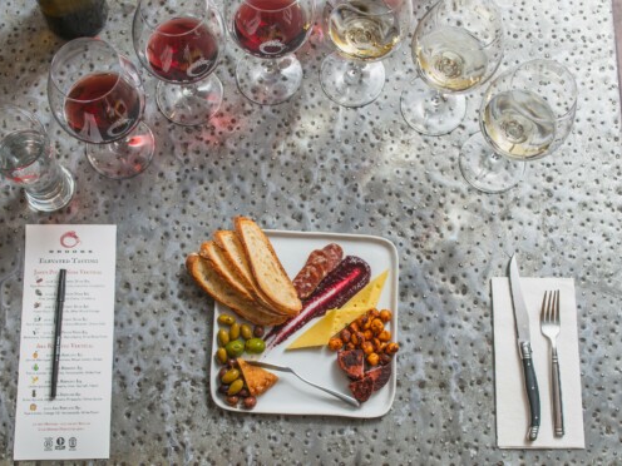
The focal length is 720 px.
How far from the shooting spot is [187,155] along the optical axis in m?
1.14

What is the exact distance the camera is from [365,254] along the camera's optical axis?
1104mm

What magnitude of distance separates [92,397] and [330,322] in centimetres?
36

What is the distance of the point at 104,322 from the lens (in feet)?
3.49

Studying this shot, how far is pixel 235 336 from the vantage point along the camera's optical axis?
3.44ft

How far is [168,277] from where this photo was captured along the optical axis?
109 cm

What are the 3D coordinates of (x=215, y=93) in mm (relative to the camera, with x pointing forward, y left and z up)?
(1171, 155, 226)

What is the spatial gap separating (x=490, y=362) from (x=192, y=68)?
608mm

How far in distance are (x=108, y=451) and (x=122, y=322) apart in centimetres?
18

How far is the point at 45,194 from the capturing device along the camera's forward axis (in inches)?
43.0

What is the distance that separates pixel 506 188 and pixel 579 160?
0.13 metres

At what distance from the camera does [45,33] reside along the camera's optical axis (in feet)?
3.88

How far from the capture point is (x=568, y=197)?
44.9 inches

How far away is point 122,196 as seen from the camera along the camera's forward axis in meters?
1.12

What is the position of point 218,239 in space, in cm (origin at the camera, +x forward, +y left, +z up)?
(107, 14, -1)

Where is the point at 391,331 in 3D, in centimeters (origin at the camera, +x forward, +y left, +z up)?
(107, -12, -15)

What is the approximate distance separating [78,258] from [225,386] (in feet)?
0.96

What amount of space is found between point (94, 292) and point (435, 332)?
20.1 inches

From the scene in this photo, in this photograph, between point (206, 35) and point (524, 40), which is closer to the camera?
point (206, 35)
